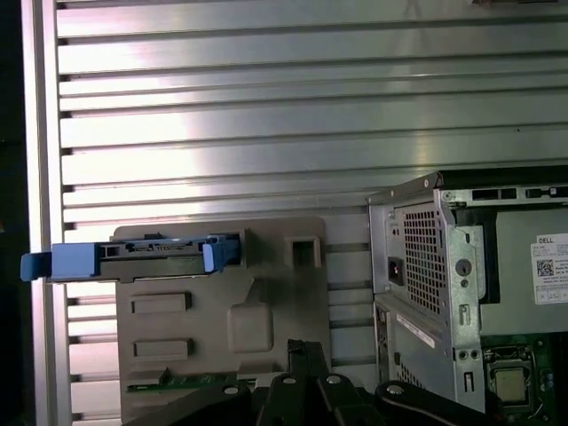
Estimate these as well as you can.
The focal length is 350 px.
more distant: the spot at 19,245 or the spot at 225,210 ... The spot at 19,245.
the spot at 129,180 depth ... 37 cm.
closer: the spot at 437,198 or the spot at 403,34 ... The spot at 437,198.
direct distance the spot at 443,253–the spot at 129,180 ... 31 cm.
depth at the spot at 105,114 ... 37 cm.
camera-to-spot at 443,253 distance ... 20 cm.
